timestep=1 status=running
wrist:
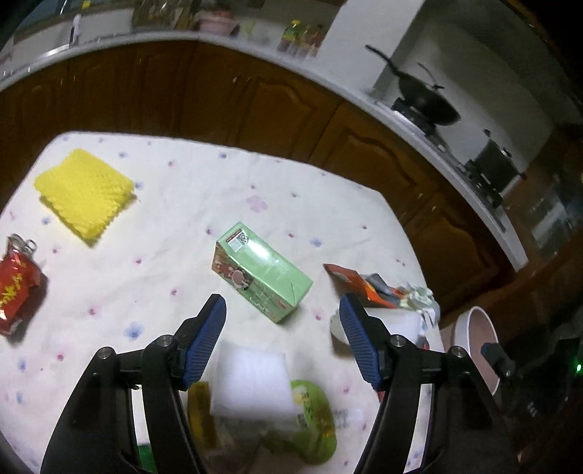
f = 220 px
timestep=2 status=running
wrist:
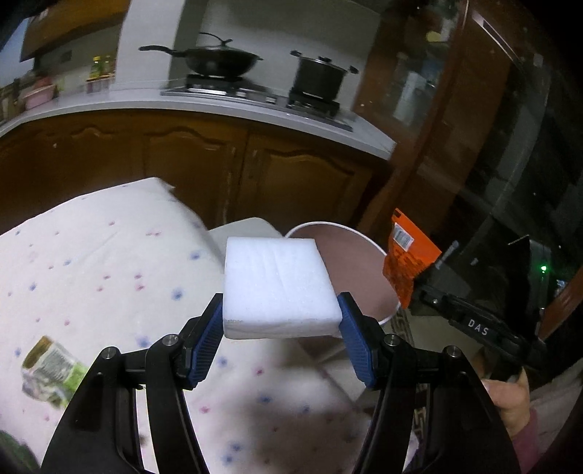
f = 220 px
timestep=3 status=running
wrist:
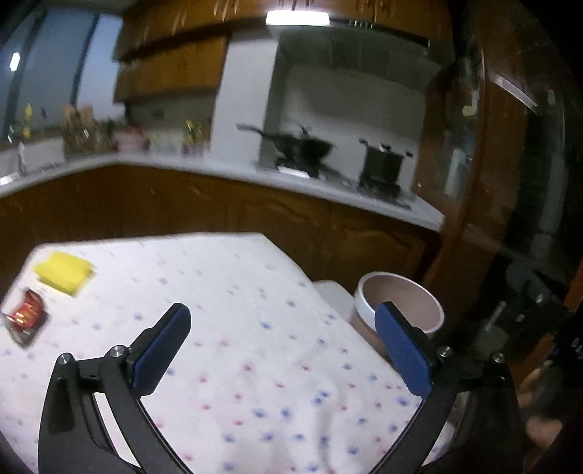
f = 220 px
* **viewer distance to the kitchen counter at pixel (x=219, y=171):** 96.4 centimeters
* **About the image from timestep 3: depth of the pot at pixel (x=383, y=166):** 98.3 centimeters
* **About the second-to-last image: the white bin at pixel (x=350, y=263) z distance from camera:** 42.3 centimeters
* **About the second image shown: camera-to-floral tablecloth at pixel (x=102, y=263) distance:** 23.7 centimeters
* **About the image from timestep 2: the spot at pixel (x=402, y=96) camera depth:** 70.2 centimeters
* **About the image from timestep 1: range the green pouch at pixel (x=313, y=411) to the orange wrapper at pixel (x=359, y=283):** 13.5 centimeters
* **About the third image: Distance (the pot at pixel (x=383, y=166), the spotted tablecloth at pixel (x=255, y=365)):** 104.0 centimeters
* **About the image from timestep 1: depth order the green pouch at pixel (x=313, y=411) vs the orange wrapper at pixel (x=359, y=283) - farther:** the orange wrapper
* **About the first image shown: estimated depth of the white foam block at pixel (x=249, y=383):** 14.1 centimeters
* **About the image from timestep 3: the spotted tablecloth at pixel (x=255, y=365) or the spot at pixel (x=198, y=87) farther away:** the spot at pixel (x=198, y=87)
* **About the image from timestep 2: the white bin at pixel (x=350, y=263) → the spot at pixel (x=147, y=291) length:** 35.3 centimeters
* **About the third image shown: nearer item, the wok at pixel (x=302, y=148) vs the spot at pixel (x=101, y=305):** the spot at pixel (x=101, y=305)
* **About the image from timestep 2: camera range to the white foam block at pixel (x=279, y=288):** 11.0 centimeters
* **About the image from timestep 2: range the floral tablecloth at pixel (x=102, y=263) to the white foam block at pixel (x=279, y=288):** 27.5 centimeters
